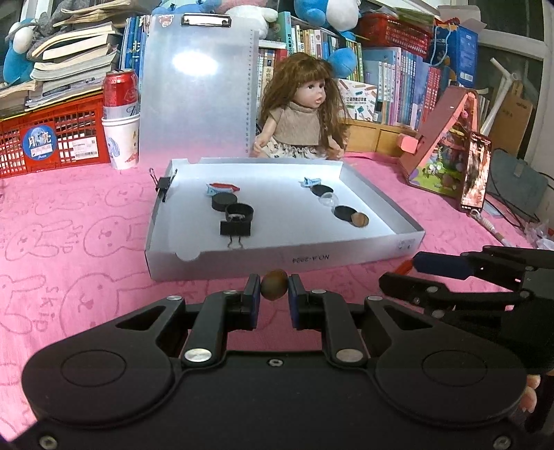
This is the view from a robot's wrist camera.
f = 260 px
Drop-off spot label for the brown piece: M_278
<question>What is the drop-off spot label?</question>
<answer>M_278</answer>
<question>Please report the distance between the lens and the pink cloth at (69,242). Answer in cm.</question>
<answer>22.9cm</answer>
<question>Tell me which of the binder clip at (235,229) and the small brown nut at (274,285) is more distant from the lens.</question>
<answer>The binder clip</answer>
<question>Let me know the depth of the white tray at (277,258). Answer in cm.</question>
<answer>22.8cm</answer>
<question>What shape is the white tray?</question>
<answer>rectangular</answer>
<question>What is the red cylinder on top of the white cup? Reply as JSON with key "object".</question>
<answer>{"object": "drink can"}</answer>
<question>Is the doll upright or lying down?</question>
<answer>upright</answer>
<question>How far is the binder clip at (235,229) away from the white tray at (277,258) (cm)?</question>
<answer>7.0cm</answer>
